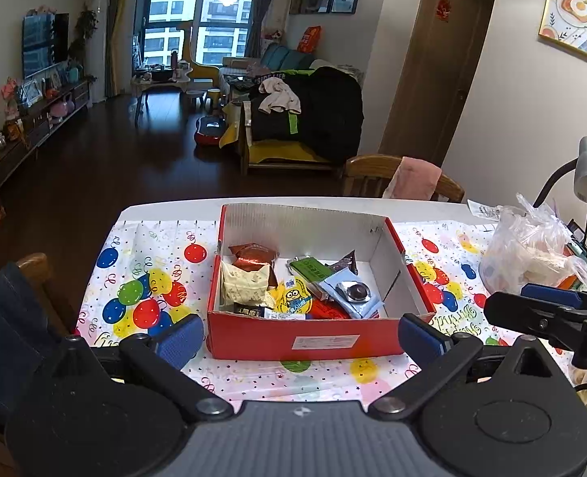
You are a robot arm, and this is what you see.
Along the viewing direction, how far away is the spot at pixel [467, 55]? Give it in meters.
1.973
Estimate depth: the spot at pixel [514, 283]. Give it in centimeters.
50.5
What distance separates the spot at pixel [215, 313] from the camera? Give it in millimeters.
307
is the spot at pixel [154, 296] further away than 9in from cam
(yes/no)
yes
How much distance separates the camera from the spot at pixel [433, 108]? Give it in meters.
2.274
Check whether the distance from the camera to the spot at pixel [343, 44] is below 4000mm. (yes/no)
yes
